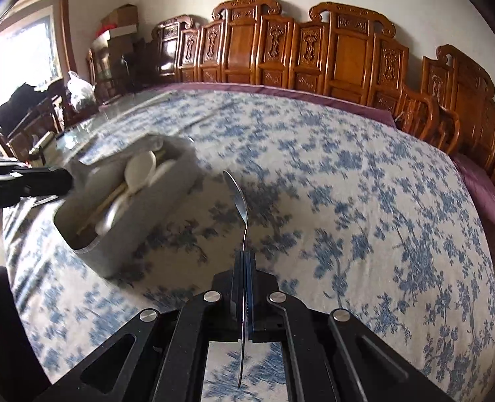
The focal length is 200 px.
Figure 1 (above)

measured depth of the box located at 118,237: 17.3cm
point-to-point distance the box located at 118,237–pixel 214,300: 15.2cm
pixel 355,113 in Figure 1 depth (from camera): 81.0cm
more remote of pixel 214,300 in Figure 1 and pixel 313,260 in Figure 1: Pixel 313,260 in Figure 1
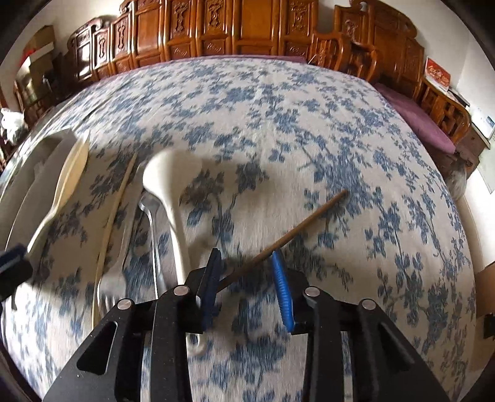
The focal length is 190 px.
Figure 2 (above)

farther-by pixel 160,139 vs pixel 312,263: 7.6cm
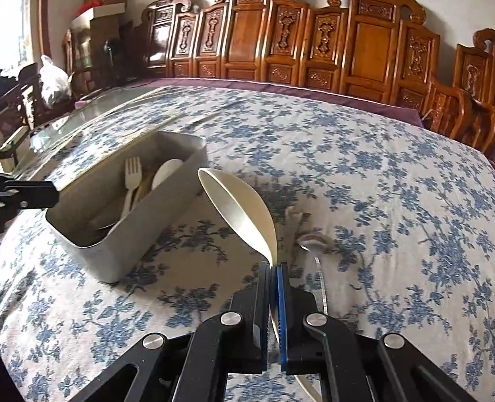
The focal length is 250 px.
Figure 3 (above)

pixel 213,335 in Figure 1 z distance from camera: 6.4cm
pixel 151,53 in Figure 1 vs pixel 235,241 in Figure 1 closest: Pixel 235,241 in Figure 1
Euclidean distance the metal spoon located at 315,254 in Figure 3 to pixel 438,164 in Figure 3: 35.8cm
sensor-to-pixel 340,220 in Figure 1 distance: 23.0cm
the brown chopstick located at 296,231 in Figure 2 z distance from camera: 14.0cm
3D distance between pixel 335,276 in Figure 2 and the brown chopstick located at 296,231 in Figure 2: 4.5cm
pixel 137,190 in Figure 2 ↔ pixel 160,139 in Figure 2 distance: 7.9cm
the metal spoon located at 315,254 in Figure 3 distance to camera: 23.3cm
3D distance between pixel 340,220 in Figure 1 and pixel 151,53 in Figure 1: 209.5cm
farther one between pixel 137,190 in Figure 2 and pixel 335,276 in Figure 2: Pixel 137,190 in Figure 2
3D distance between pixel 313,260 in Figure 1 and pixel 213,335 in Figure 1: 15.3cm
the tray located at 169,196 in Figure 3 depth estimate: 25.8cm
